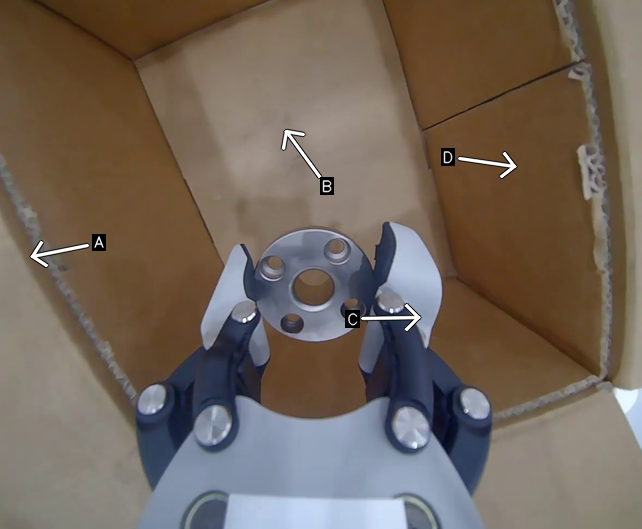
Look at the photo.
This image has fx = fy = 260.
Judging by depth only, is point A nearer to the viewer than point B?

Yep

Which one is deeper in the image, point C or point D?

Point D

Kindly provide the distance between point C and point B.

19.8 cm

